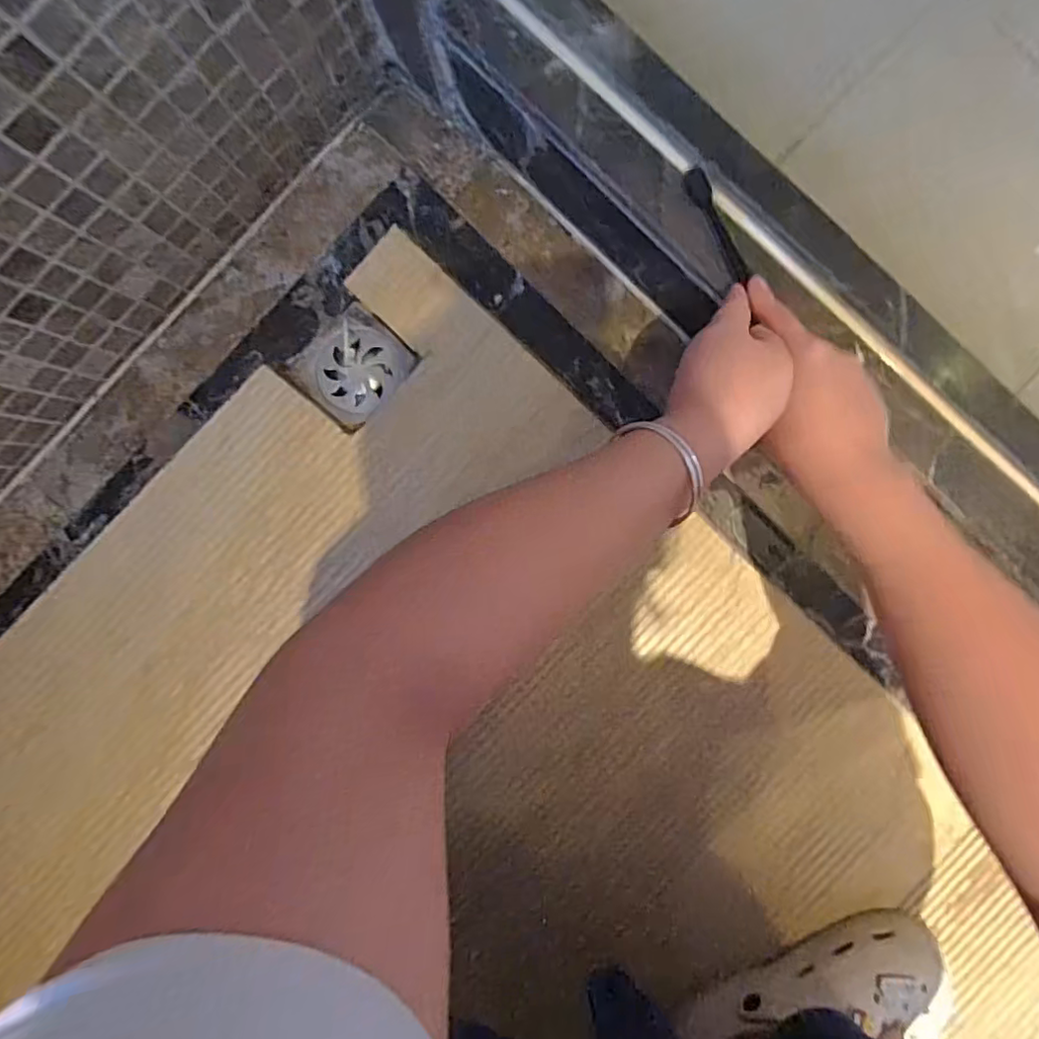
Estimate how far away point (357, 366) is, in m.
0.58
